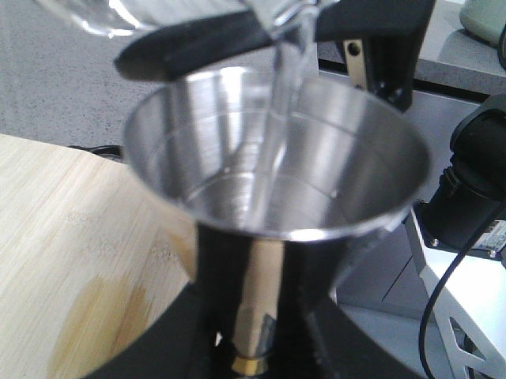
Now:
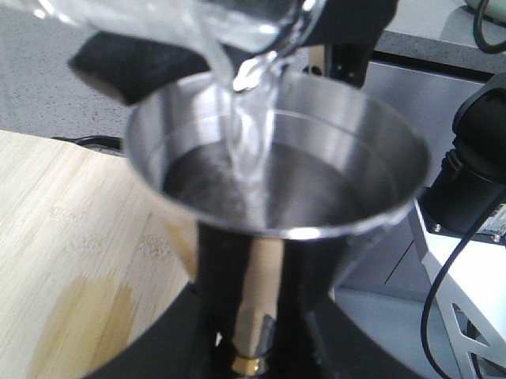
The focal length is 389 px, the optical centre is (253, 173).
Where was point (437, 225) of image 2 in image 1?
[435, 240]
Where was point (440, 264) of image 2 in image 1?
[438, 277]
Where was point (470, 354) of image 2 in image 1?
[467, 368]
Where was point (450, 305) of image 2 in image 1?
[447, 319]
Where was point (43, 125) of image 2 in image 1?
[58, 135]
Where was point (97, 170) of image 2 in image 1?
[112, 178]
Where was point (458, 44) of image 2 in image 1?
[456, 66]
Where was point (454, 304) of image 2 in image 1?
[451, 318]
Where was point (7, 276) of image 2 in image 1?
[28, 275]
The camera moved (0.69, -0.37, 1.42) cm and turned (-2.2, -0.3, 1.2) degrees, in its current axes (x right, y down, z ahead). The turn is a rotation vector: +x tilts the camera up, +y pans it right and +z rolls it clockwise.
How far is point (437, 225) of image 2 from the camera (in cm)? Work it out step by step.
In image 1: (435, 240)
Lens distortion: small
Without the rotation = (435, 240) rotated by (2.2, 0.3, -1.2) degrees = (438, 221)
Shift in y = 221 - 225 = -4 px, too small to triangulate
Depth: about 48.1 cm
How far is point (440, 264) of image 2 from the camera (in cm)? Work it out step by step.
In image 1: (438, 277)
Lens distortion: small
Without the rotation = (438, 277) rotated by (2.2, 0.3, -1.2) degrees = (441, 258)
Shift in y = 258 - 264 = -6 px, too small to triangulate
Depth: about 45.6 cm
